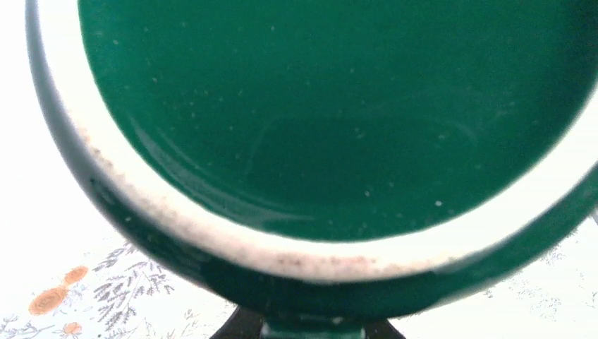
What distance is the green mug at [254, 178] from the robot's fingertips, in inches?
2.1
